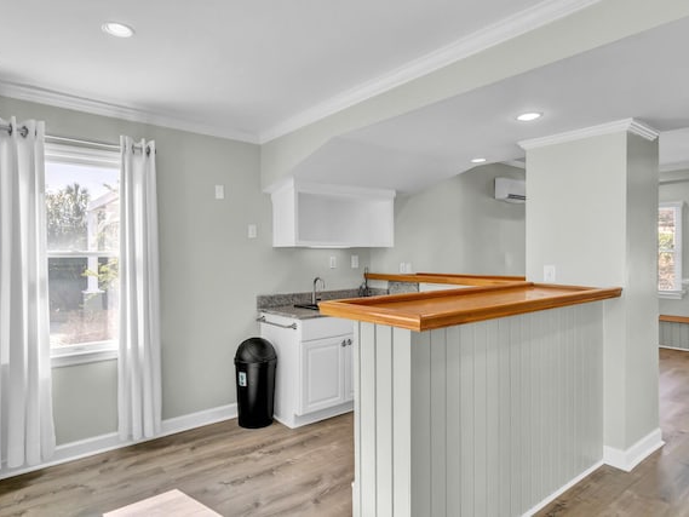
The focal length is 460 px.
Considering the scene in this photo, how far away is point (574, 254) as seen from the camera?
10.3 ft

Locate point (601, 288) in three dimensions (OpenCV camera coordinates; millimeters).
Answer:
(1598, 189, 2891)

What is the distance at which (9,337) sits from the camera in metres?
2.72

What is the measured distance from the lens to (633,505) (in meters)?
2.48

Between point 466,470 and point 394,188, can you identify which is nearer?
point 466,470

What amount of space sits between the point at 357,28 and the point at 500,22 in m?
0.66

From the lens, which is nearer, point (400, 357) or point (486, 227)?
point (400, 357)

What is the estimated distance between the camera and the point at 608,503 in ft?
8.20

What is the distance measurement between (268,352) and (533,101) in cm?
261

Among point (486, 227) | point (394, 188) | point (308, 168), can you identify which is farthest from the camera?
point (486, 227)

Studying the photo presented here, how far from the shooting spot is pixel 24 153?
279 centimetres

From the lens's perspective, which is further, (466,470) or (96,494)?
(96,494)

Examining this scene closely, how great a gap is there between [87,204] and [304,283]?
6.46 ft

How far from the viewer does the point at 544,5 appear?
78.4 inches

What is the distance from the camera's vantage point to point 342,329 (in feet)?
12.7

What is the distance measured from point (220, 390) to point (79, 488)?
51.3 inches

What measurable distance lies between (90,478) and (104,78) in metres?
2.49

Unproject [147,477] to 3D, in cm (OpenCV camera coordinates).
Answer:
(-122, 136, 279)

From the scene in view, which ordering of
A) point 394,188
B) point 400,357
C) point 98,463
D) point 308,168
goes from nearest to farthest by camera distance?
point 400,357 → point 98,463 → point 308,168 → point 394,188

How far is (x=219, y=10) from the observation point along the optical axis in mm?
2032

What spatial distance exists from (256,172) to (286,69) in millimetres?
1496

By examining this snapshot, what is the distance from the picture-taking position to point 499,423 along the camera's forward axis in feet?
7.11

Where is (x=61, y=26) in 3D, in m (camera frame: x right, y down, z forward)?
(-1.36, -1.12, 2.15)
